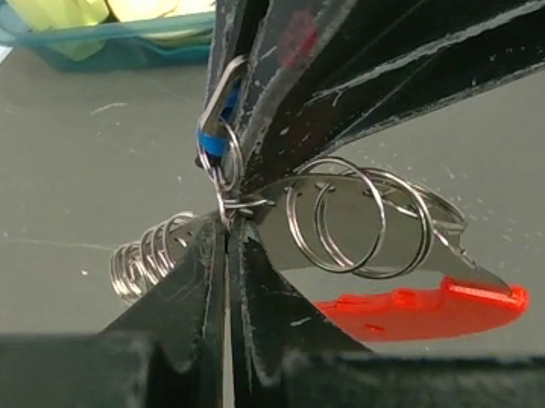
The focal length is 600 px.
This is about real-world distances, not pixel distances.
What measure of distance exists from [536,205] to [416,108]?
1.073 feet

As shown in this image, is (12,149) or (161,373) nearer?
(161,373)

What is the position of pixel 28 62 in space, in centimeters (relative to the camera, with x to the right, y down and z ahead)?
(-28.6, -16.5, 66.4)

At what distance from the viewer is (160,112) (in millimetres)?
562

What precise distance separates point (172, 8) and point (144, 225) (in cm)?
22.7

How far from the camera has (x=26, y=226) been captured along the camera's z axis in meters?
0.541

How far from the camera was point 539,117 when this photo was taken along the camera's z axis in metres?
0.448

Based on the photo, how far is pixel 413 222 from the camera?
139mm

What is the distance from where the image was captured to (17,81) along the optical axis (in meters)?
0.653

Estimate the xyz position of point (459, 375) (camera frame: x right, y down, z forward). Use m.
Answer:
(0.010, 0.009, 0.035)

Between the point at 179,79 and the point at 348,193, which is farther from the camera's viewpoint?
the point at 179,79

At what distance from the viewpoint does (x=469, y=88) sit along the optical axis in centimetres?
12.1

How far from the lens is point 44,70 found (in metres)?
0.648

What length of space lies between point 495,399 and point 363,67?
8.3 centimetres

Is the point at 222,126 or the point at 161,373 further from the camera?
the point at 222,126

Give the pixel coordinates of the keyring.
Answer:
(352,223)

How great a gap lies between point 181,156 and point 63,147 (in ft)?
0.456

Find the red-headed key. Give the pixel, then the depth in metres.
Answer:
[422, 311], 0.162 metres

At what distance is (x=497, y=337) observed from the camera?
15.10 inches
